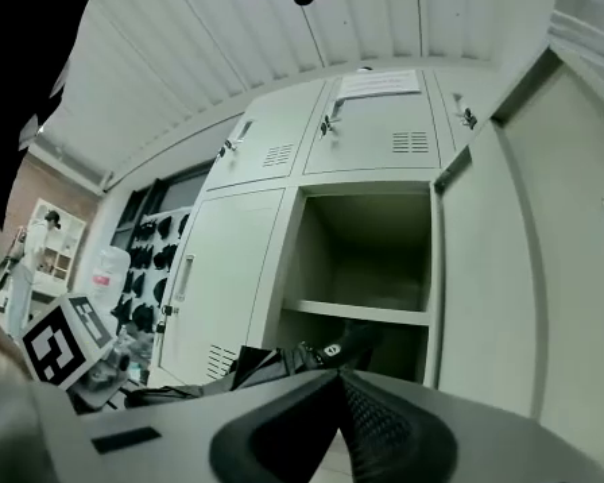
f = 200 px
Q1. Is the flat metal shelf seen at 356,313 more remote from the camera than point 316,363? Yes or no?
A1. Yes

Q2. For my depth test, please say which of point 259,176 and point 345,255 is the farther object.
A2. The more distant is point 345,255.

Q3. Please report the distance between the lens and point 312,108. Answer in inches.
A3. It's about 20.6 inches away.

